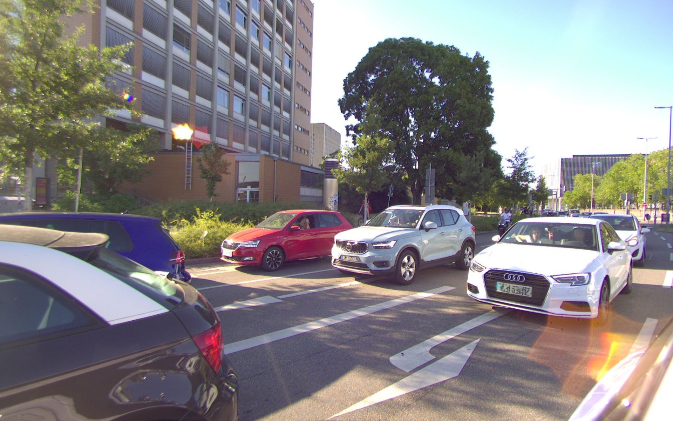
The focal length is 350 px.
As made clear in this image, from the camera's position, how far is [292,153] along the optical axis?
196ft

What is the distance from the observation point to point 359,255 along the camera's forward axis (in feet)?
23.0

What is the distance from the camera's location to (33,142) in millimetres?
7328

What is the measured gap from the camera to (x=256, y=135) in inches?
1925

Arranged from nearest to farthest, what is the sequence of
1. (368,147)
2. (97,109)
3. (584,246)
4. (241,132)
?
(584,246)
(97,109)
(368,147)
(241,132)

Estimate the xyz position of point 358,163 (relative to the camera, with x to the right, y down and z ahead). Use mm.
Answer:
(1150, -1773, 14941)

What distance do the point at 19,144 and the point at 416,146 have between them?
99.5ft

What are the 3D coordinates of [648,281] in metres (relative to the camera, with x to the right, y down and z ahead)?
(6.61, 1.51, 7.27)

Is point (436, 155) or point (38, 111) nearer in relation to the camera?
point (38, 111)

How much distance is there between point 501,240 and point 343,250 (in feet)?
9.83

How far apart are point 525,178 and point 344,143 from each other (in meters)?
23.8

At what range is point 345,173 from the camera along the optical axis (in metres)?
15.3

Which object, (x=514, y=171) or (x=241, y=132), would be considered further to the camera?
(x=241, y=132)

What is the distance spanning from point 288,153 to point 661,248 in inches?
1980

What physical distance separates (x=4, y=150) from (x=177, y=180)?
21995mm

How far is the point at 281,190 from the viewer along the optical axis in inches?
1178

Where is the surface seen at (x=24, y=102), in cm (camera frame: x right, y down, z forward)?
(-655, -211, 740)

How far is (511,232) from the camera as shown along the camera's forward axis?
6312mm

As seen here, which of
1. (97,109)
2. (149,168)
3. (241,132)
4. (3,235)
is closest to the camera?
(3,235)

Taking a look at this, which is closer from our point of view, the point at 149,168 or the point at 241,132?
the point at 149,168

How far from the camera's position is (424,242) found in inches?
295

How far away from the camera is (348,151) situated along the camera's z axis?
1547 centimetres

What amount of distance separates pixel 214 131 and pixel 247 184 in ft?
49.0
